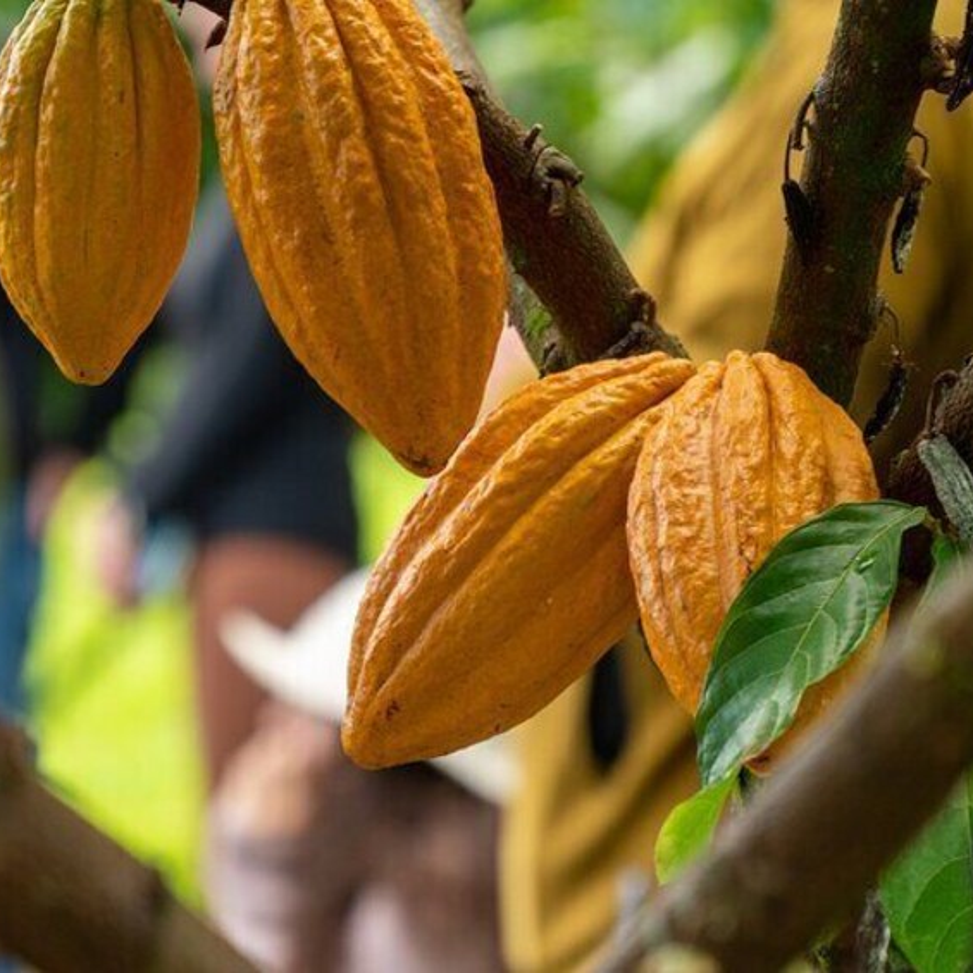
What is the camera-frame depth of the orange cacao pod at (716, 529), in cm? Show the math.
Edge pixels: (803, 371), (776, 756)
Actual span across the view ≈ 13.7 cm
Span in the image = √((803 − 776)² + (756 − 371)²) = 386 px
Focal length ≈ 3990 px
Distance = focal length × actual span / span in the image = 3990 × 13.7 / 386 = 141.6 cm
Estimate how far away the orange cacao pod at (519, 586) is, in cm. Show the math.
Edge pixels: (694, 364), (351, 759)
Actual span across the view ≈ 18.9 cm
Span in the image = √((694 − 351)² + (759 − 364)²) = 523 px
Distance = focal length × actual span / span in the image = 3990 × 18.9 / 523 = 144.2 cm
